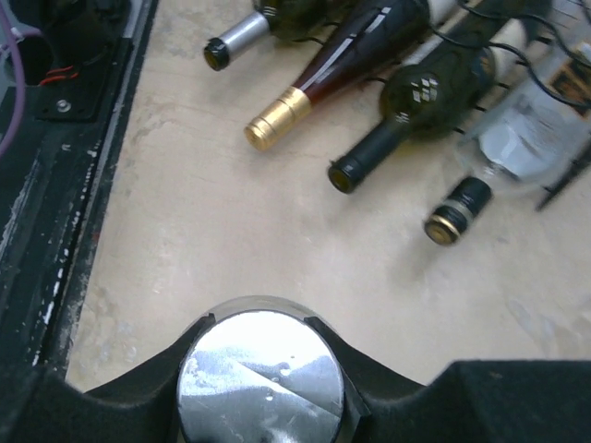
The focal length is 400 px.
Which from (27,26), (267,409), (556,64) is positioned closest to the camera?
(267,409)

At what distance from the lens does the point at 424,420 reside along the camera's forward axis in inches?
1.81

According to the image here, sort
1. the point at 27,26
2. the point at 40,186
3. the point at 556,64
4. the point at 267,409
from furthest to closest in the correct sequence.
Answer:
1. the point at 27,26
2. the point at 40,186
3. the point at 556,64
4. the point at 267,409

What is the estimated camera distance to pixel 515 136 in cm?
32.4

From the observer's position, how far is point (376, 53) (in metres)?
0.396

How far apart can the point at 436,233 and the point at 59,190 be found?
355 mm

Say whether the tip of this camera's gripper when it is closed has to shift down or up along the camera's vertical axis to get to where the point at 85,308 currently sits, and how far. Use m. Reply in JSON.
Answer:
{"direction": "down", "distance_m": 0.039}

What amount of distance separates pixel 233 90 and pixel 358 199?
0.621 ft

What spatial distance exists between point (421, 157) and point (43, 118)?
1.317 ft

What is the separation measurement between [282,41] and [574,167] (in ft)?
1.071

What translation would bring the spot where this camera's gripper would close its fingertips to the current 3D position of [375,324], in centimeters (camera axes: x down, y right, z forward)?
(4.7, 7.8, 19.0)

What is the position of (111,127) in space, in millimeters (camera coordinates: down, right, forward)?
(-103, -202, 424)

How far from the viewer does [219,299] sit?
1.128 feet

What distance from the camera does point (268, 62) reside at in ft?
1.515

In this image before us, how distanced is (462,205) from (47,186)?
1.260 feet

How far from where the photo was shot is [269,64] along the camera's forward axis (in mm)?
461

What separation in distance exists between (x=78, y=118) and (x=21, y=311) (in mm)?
208

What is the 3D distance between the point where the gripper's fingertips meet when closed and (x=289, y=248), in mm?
219

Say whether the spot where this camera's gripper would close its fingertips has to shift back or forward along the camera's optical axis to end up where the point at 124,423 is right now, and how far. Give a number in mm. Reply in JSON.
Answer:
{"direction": "back", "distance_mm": 101}

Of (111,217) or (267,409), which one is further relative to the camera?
(111,217)

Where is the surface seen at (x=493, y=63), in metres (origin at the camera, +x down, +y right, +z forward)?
(-0.138, 0.171, 0.360)

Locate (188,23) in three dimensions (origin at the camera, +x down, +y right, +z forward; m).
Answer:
(-0.247, -0.133, 0.491)

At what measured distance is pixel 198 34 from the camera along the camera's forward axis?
483 millimetres

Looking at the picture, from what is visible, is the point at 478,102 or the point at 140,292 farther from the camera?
the point at 478,102

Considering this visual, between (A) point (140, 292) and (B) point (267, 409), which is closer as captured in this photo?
(B) point (267, 409)

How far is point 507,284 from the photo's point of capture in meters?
0.350

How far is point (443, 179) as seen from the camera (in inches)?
15.52
